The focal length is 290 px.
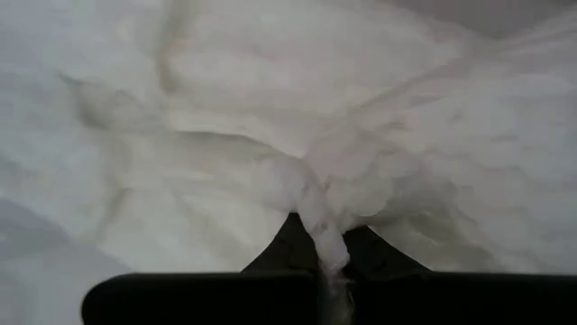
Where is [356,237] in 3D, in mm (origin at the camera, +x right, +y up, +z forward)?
(17, -19, 73)

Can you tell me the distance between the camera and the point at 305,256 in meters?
0.06

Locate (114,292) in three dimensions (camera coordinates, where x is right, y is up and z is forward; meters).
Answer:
(-0.021, -0.015, 0.034)

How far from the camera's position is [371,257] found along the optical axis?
6.3 cm

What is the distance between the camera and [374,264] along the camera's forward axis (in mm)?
61

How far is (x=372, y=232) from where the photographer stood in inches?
3.02

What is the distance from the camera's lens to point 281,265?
0.06 metres

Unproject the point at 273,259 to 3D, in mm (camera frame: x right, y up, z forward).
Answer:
(-4, -20, 62)

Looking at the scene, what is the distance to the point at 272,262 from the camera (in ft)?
0.20

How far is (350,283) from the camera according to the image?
67mm

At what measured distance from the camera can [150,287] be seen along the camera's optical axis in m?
0.03

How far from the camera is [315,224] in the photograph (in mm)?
82
